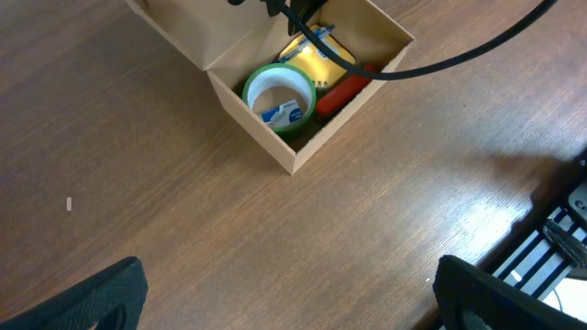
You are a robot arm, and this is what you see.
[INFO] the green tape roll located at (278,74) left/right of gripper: Left.
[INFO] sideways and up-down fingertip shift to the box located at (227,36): 2.9 in to the left, 2.2 in up.
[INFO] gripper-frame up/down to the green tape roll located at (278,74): 0.3 in up.
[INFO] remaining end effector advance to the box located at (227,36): 11.2 in.
